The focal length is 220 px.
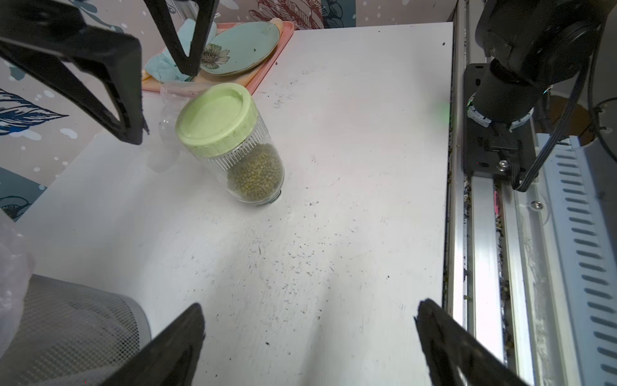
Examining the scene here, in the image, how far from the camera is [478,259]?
225 mm

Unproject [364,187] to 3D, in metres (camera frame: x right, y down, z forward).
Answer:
(0.078, -0.002, 0.293)

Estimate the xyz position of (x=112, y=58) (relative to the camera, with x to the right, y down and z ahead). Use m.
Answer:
(-0.083, -0.052, 0.093)

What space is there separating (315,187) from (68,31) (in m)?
0.252

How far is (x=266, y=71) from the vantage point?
0.468 meters

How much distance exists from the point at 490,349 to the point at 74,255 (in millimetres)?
547

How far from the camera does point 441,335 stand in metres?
0.078

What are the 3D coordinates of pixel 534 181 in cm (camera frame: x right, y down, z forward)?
(25.9, -0.7, 24.6)

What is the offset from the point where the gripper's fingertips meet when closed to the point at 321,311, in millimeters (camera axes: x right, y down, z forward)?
(15, 72, 136)

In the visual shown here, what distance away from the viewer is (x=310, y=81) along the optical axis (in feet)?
1.406

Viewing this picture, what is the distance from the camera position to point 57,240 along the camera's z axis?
0.362 m

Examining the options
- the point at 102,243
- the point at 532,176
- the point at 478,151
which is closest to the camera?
the point at 532,176

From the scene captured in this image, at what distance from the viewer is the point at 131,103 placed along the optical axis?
0.383 ft

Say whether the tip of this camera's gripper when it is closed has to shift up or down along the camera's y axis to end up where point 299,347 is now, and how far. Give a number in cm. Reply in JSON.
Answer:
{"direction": "down", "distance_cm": 10.0}

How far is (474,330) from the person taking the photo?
0.199 meters

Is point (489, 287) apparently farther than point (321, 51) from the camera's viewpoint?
No

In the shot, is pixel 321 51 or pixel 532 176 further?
pixel 321 51

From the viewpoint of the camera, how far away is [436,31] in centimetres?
42.4

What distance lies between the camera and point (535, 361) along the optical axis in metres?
0.181

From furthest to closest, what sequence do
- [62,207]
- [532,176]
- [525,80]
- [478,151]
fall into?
1. [62,207]
2. [478,151]
3. [532,176]
4. [525,80]

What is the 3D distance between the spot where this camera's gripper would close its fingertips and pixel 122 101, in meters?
0.137

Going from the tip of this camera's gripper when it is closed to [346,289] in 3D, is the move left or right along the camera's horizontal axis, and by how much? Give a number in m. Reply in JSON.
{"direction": "right", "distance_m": 0.043}

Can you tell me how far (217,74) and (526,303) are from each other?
58.0 centimetres

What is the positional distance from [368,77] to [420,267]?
0.318 meters

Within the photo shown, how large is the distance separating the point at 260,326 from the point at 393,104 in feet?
1.151

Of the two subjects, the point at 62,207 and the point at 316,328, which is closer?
the point at 316,328

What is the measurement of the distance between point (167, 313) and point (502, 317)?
35.9 centimetres
